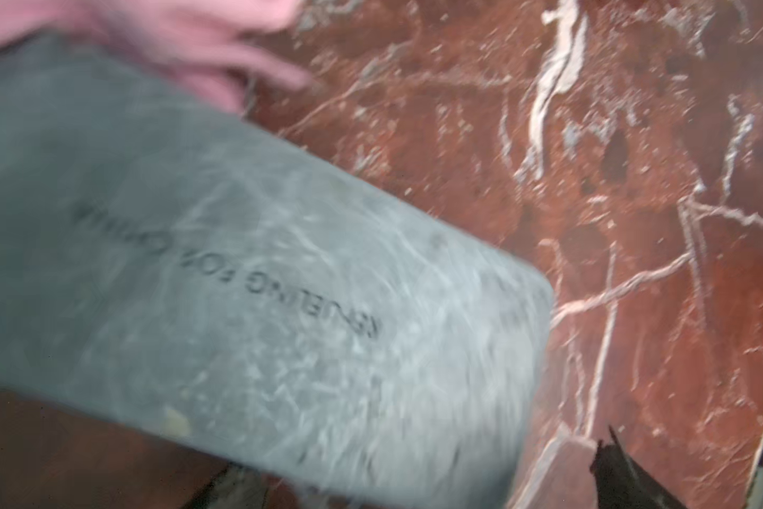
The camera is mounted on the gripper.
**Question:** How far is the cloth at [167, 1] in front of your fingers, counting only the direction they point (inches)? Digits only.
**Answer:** 1.2

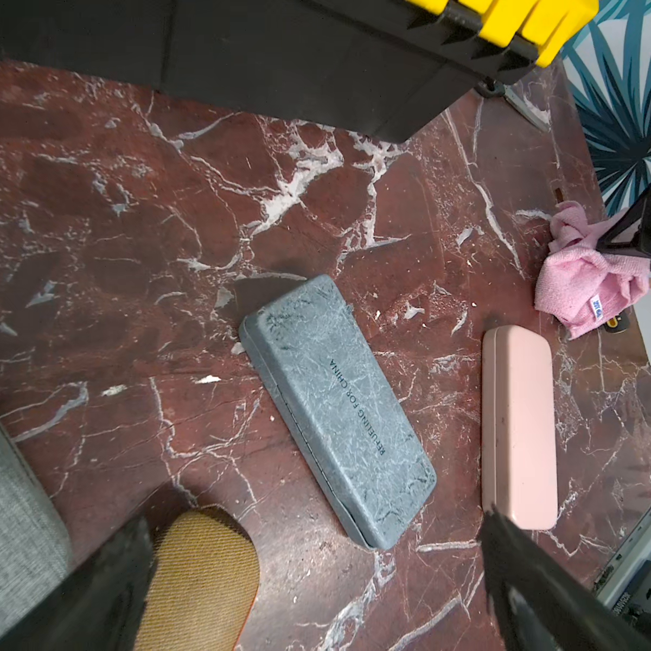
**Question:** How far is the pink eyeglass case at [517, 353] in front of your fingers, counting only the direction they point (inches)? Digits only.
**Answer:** 8.8

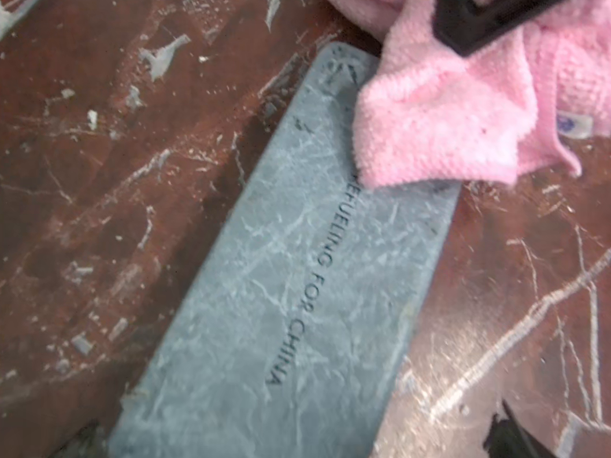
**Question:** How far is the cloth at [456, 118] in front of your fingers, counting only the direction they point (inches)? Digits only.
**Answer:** 2.2

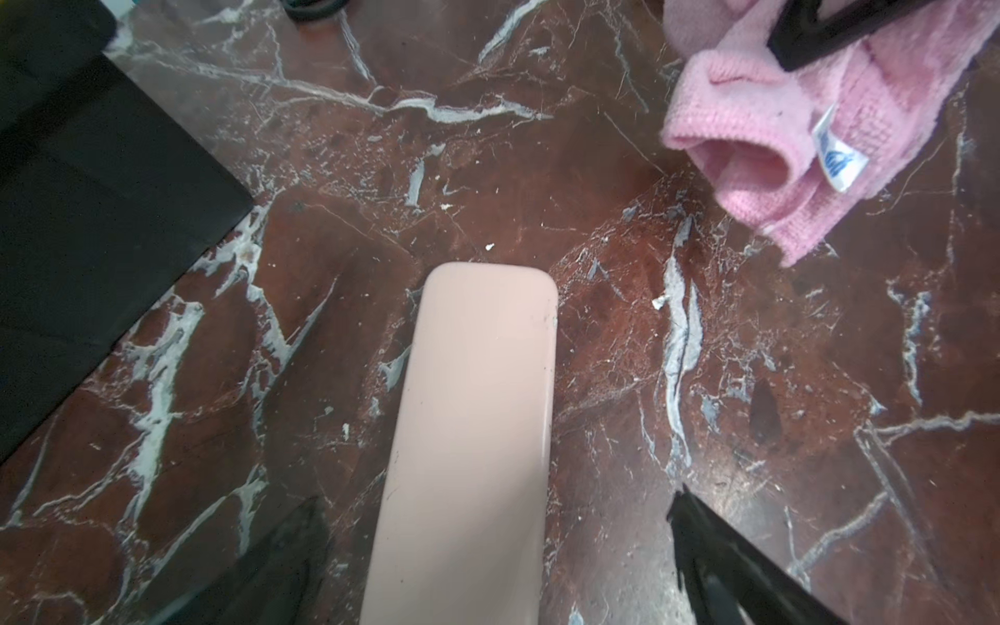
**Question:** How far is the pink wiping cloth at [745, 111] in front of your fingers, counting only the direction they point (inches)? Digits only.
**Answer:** 2.7

